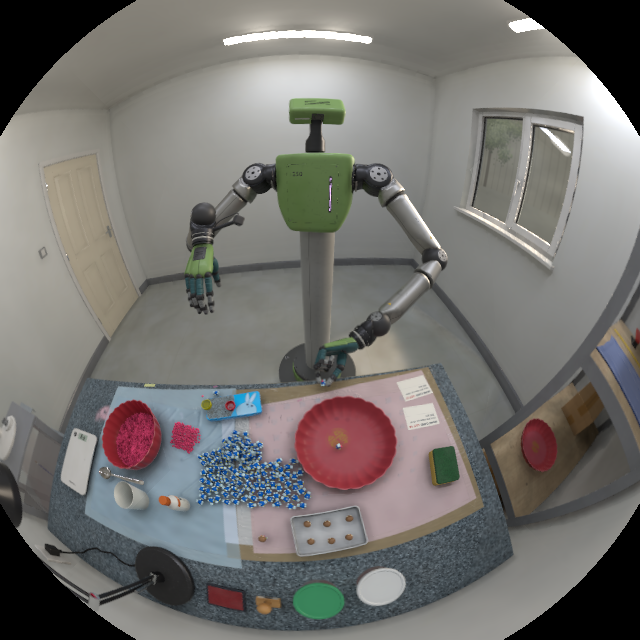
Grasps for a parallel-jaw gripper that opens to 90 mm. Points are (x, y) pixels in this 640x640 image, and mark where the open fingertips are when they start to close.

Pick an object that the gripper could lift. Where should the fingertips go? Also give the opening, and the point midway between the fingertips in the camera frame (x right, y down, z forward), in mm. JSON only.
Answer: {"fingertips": [[171, 512], [172, 492]], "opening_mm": 49, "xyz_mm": [-319, 393, 285]}

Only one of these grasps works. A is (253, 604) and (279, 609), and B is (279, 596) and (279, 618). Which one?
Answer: A

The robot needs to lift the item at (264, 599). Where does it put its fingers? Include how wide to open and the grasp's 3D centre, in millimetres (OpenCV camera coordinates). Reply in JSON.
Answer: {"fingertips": [[267, 616], [269, 594]], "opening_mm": 64, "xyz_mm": [-100, 552, 152]}

